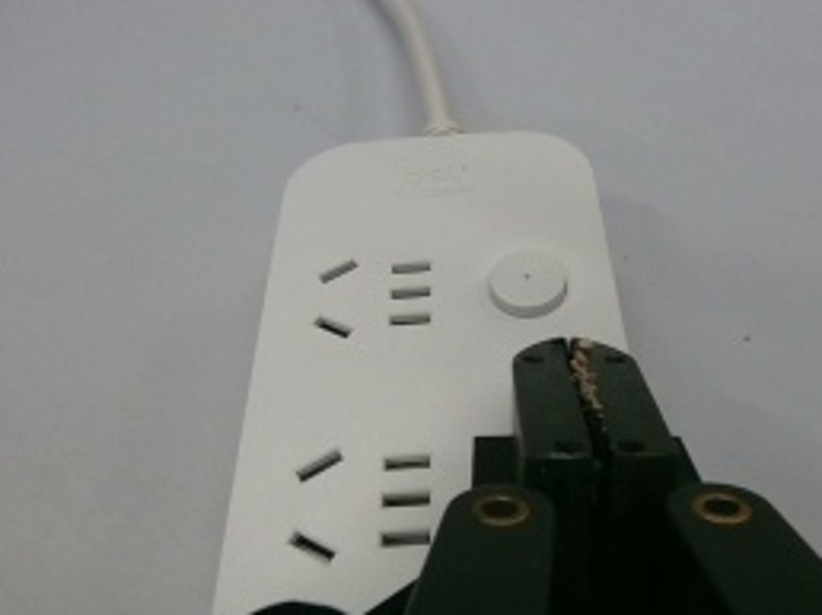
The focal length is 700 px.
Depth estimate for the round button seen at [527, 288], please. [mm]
126mm.

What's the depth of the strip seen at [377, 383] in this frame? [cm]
11.9cm.

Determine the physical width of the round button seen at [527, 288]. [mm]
15mm.

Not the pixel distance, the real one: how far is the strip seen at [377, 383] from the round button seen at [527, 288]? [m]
0.032m.

